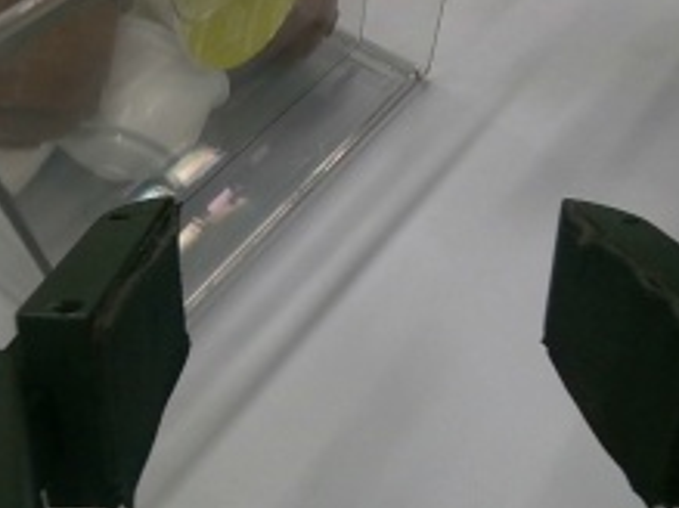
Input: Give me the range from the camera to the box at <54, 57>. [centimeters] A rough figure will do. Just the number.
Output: 13
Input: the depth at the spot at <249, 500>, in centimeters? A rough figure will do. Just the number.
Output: 17
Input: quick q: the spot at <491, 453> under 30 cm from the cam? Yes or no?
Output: Yes
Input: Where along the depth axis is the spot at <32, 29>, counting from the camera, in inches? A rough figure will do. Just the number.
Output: 4
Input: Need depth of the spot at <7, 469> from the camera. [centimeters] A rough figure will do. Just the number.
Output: 6
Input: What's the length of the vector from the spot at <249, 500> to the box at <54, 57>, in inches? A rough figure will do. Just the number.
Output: 4
